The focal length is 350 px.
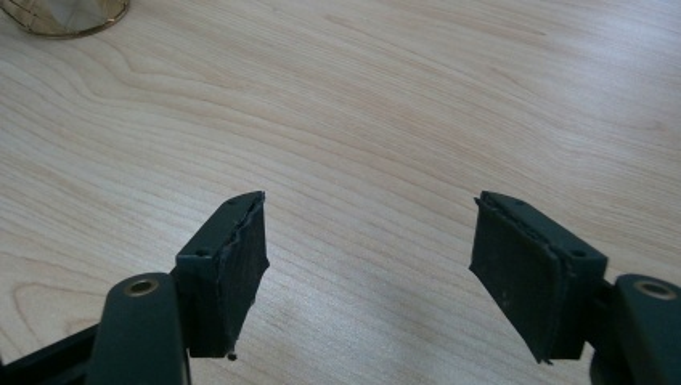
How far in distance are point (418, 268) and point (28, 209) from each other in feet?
0.555

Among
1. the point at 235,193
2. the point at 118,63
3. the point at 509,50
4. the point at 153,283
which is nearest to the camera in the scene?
the point at 153,283

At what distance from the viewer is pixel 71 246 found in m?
0.142

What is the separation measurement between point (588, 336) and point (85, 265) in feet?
0.544

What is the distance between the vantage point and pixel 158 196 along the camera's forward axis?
157 millimetres

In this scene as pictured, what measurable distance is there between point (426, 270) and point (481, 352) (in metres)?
0.035

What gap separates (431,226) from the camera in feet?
0.508

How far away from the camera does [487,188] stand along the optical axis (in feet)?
0.550

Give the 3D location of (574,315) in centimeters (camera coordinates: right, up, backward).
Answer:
(4.6, -2.4, -6.8)

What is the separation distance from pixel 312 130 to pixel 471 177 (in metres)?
0.083

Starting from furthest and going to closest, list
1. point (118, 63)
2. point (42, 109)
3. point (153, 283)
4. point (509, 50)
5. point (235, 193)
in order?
1. point (509, 50)
2. point (118, 63)
3. point (42, 109)
4. point (235, 193)
5. point (153, 283)

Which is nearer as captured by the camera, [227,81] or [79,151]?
[79,151]

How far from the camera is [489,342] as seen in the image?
0.424 feet

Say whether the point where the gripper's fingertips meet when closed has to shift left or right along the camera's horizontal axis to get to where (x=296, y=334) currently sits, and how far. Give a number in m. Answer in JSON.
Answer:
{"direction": "left", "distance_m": 0.025}

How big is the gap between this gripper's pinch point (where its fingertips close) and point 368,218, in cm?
4.4

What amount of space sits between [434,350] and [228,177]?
0.115 meters

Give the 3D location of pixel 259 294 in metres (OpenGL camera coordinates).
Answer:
(-0.031, -0.040, -0.135)

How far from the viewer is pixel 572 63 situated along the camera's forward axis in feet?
0.737

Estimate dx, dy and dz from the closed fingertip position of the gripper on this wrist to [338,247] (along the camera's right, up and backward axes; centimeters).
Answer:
(-1.0, -1.7, -3.5)

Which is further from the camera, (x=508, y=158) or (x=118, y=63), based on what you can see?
(x=118, y=63)

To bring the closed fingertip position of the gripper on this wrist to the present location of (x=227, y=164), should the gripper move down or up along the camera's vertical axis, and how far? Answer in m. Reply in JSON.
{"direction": "up", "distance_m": 0.020}

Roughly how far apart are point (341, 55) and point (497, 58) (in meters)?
0.101

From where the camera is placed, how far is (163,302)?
6.3 centimetres

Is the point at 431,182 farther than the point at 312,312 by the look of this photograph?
Yes

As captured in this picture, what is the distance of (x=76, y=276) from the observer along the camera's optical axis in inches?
5.34

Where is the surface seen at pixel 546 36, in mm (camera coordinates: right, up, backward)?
(143, 108, -240)

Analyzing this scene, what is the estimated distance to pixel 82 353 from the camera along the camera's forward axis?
2.44 inches
